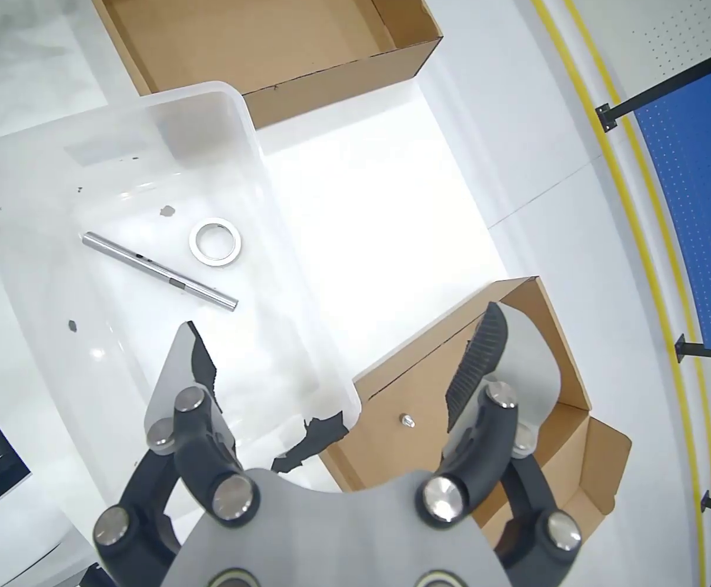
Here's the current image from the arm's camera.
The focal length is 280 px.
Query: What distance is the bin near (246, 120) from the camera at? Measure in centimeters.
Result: 21.9
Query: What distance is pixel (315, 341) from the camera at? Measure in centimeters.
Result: 32.8
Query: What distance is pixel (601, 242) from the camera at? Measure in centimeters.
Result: 139.8
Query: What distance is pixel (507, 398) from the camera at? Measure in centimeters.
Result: 7.6
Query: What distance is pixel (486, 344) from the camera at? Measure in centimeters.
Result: 9.4
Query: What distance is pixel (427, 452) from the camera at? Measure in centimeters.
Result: 36.6
